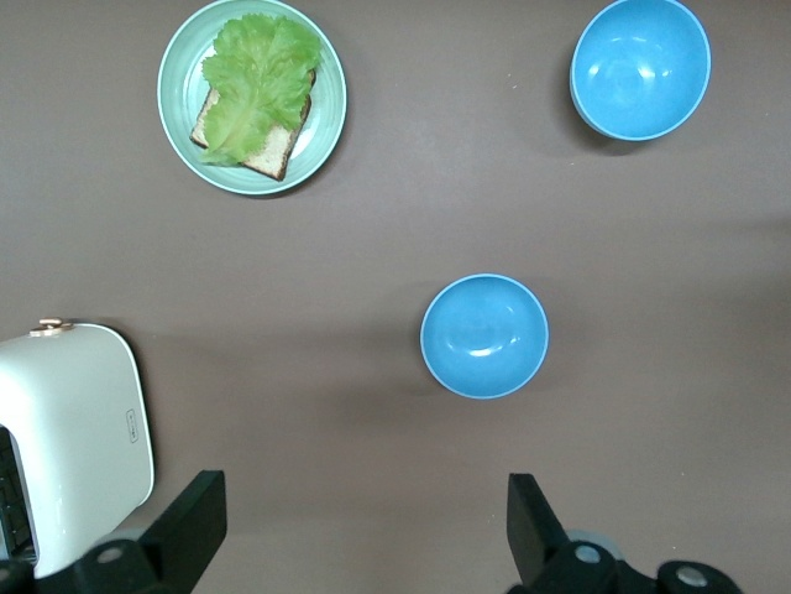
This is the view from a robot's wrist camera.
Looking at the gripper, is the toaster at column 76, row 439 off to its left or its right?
It's left for the toaster at column 76, row 439.
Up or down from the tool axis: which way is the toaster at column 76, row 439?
Shift down.
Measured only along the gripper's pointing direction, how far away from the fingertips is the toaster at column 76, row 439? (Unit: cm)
Close to 27.0 cm.
